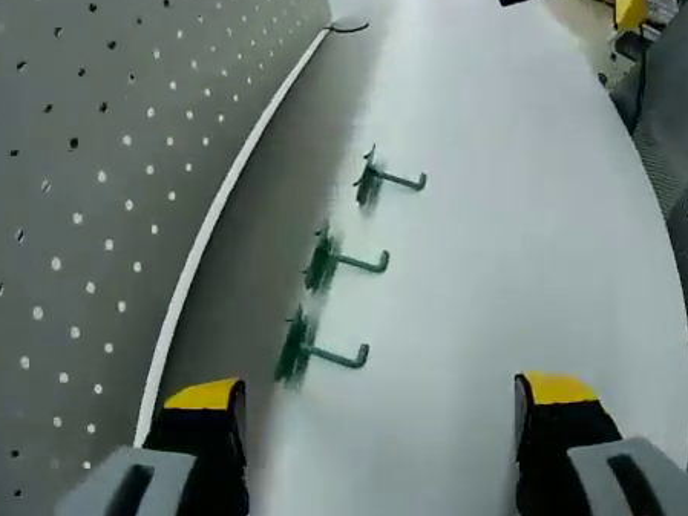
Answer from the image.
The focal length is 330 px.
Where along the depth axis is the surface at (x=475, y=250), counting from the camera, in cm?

18.5 cm

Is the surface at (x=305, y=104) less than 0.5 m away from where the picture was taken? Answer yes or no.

Yes

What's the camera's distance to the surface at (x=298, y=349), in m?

0.174 m

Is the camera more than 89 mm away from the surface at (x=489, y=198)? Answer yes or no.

Yes

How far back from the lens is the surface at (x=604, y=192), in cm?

18.2 cm

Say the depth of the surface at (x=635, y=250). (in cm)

15.7 cm

